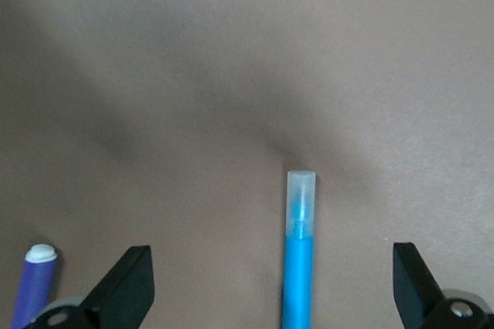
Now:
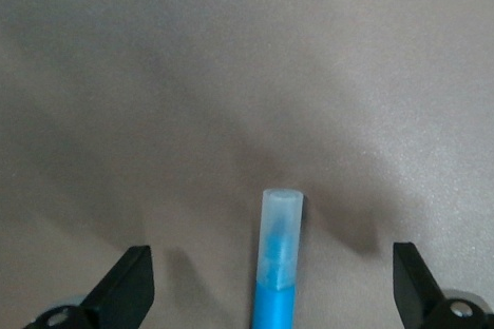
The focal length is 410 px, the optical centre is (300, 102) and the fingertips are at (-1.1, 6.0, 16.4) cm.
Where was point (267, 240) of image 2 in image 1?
[292, 206]
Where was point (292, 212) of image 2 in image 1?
[309, 185]
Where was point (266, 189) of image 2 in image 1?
[288, 170]
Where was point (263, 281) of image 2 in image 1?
[289, 233]
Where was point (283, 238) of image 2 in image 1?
[302, 203]
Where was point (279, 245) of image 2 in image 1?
[300, 208]
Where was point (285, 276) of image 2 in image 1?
[305, 229]
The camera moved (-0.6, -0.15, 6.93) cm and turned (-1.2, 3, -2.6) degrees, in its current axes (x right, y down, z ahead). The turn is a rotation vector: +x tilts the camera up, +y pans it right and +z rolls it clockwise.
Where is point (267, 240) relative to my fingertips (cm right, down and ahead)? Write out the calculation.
Match in image 1: (292, 206)
Lens distortion: small
With the camera's turn undone = (292, 206) rotated by (1.2, -3, 2.6) degrees = (266, 196)
Parallax in y = 196 - 240 = -44 px
Pixels from centre = 196 - 102 = 94 px
Depth = (focal length * move down - pixels from centre * move ahead) / parallax = (410 * (-0.15) - 94 * 6.93) / (-44) = (-61.5 - 651.42) / (-44) = -712.92 / (-44) = 16.2 cm
Right of the camera = (x - centre x) * depth / focal length = (267 - 300) * 16.2 / 410 = -1.3 cm
Down from the camera = (y - centre y) * depth / focal length = (240 - 102) * 16.2 / 410 = 5.5 cm
Offset = (right, down, depth) - fingertips = (-1.3, 5.5, 16.2) - (-1.1, 6.0, 16.4) = (-0.2, -0.5, -0.2) cm
Would closing now pinch that exact spot? yes
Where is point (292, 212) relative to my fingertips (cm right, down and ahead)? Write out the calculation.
Match in image 1: (309, 185)
Lens distortion: small
With the camera's turn undone = (309, 185) rotated by (1.2, -3, 2.6) degrees = (284, 176)
Parallax in y = 176 - 212 = -36 px
Pixels from centre = 176 - 102 = 74 px
Depth = (focal length * move down - pixels from centre * move ahead) / parallax = (410 * (-0.15) - 74 * 6.93) / (-36) = (-61.5 - 512.82) / (-36) = -574.32 / (-36) = 16.0 cm
Right of the camera = (x - centre x) * depth / focal length = (292 - 300) * 16.0 / 410 = -0.3 cm
Down from the camera = (y - centre y) * depth / focal length = (212 - 102) * 16.0 / 410 = 4.3 cm
Offset = (right, down, depth) - fingertips = (-0.3, 4.3, 16.0) - (-1.1, 6.0, 16.4) = (0.8, -1.7, -0.4) cm
Would closing now pinch that exact spot? maybe
